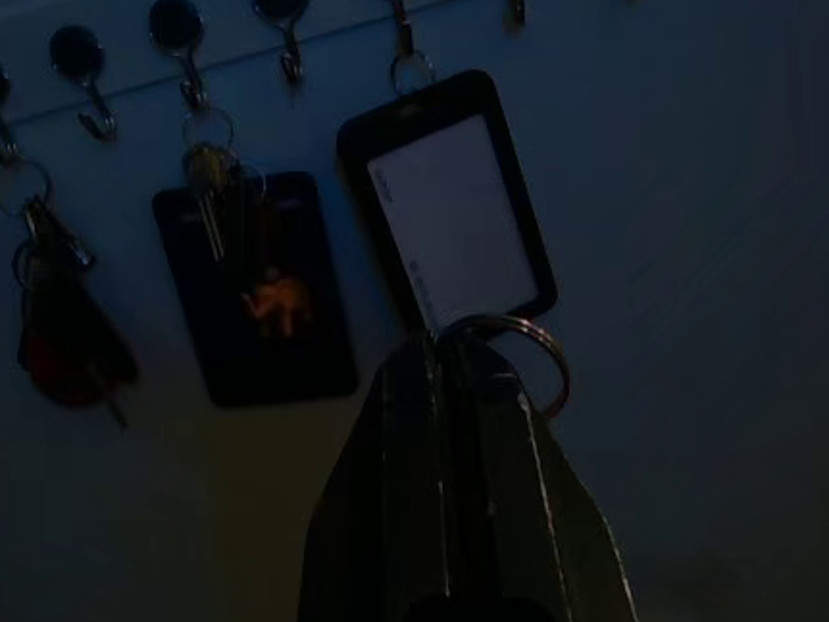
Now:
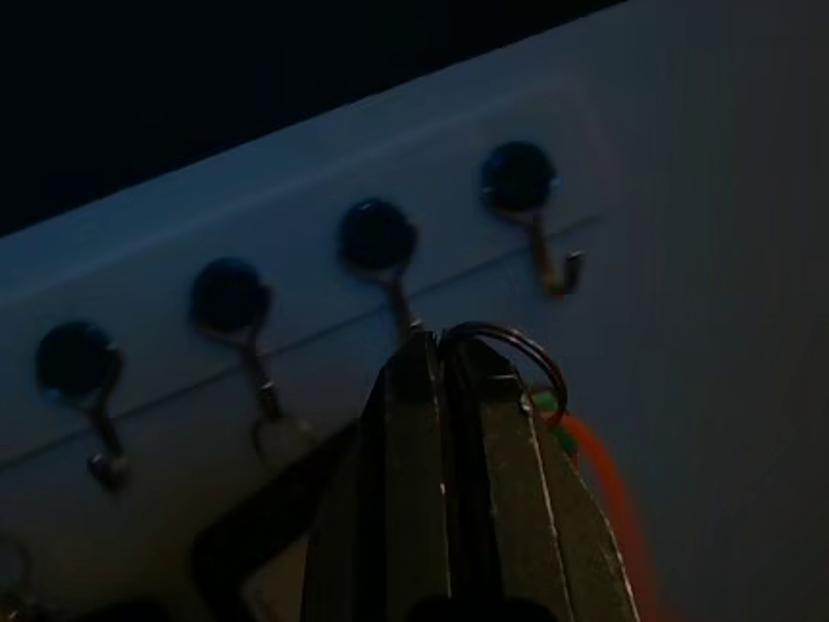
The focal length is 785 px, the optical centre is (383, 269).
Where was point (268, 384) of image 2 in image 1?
[407, 22]
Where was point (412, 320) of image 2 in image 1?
[520, 2]
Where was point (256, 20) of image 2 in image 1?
out of view
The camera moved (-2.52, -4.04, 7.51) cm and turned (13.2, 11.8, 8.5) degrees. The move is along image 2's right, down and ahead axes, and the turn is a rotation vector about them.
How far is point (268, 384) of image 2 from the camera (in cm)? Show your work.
Same point in image 1: (407, 22)
Lens distortion: small
Corrected for the turn = (407, 22) rotated by (-13.2, -11.8, -8.5) degrees = (223, 219)
Shift in y = 219 − 384 = -165 px
Pixels from centre = 219 − 269 = -50 px
Depth = (focal length × move down − pixels from centre × move ahead) / shift = (785 × (-4.04) − (-50) × 7.51) / (-165) = (-3171.4 − (-375.5)) / (-165) = -2795.9 / (-165) = 16.9 cm
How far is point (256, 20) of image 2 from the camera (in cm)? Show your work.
Same point in image 1: out of view, so can't triangulate
Depth ≈ 18.8 cm
